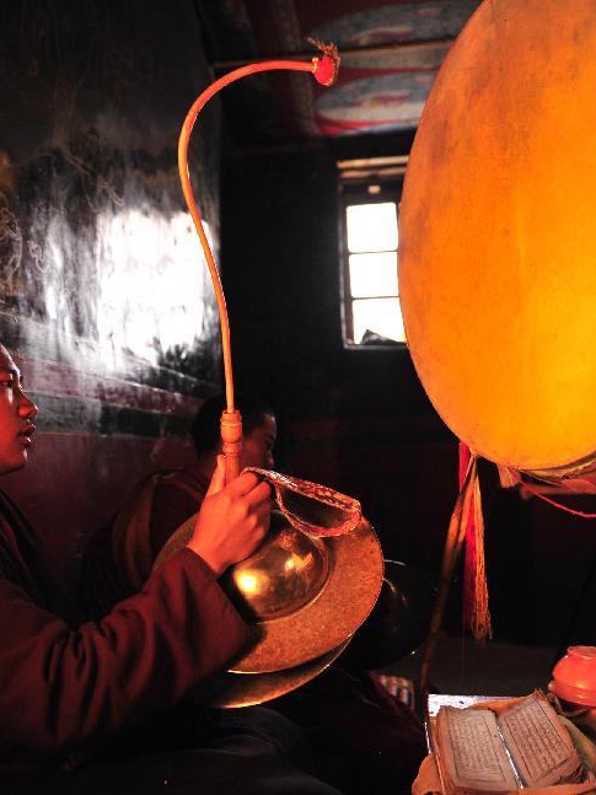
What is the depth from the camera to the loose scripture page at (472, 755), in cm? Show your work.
Opposite edges: (475, 707), (475, 794)
Actual span across the line of sight: about 15.8 cm
Apparent span = 794 - 707 = 87 px
Focal length: about 730 px
Distance = focal length * actual span / apparent span = 730 * 15.8 / 87 = 132.6 cm
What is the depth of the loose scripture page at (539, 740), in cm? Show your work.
Opposite edges: (520, 699), (557, 784)
Actual span across the line of sight: about 16.4 cm
Apparent span = sqrt((557 - 520)^2 + (784 - 699)^2) = 93 px
Distance = focal length * actual span / apparent span = 730 * 16.4 / 93 = 128.7 cm
